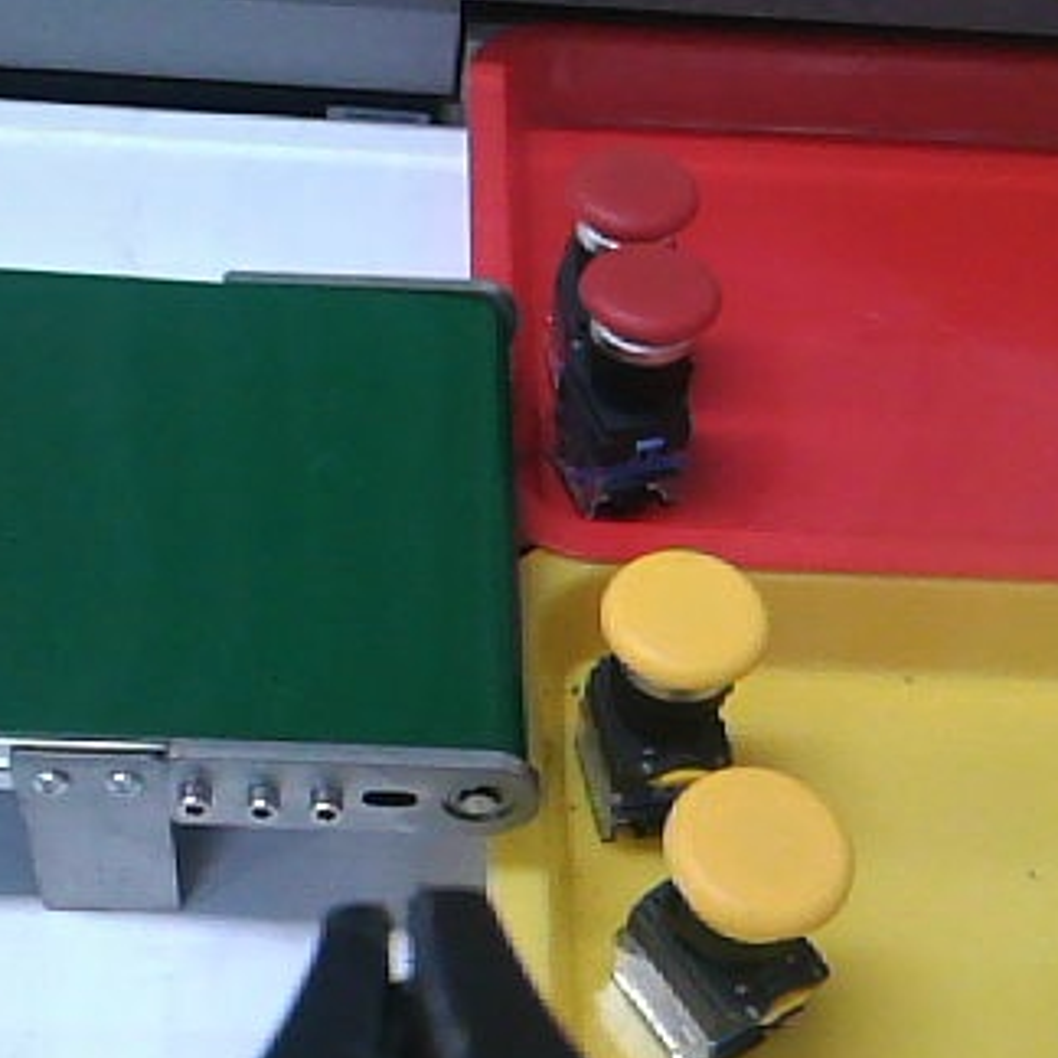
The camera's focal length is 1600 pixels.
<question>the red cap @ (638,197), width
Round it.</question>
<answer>0.04 m</answer>
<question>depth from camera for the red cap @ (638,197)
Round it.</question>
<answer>0.45 m</answer>
